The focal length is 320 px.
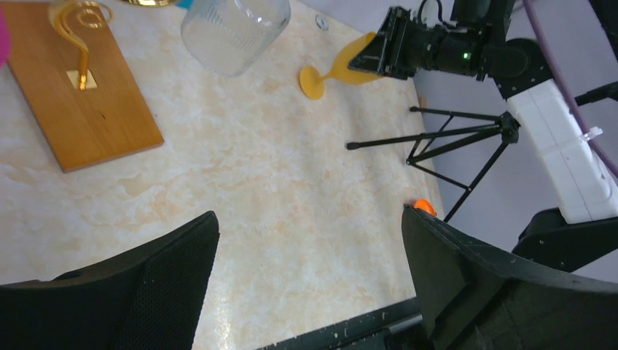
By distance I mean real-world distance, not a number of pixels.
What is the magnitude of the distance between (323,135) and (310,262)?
26.4 centimetres

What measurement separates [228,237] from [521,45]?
462 mm

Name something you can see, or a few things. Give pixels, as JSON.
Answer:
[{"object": "clear glass", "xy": [233, 33]}]

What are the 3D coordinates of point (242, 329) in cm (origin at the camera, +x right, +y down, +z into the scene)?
(-10.4, 22.4, 45.3)

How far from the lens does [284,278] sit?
51.7 centimetres

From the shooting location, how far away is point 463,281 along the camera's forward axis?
8.9 cm

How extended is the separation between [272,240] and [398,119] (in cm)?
53.2

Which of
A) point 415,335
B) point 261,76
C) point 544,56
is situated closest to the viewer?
point 544,56

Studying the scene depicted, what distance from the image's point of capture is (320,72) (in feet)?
2.35

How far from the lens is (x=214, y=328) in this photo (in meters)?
0.43

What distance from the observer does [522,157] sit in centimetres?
80.4

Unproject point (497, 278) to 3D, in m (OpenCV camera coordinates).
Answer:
(0.043, 0.024, 0.074)

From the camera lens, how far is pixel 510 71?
377mm

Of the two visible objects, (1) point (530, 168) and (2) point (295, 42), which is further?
(1) point (530, 168)

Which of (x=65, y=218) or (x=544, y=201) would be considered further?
(x=544, y=201)

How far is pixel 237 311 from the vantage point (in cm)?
45.6

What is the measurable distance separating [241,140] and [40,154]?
264mm

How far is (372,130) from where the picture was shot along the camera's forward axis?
0.78m
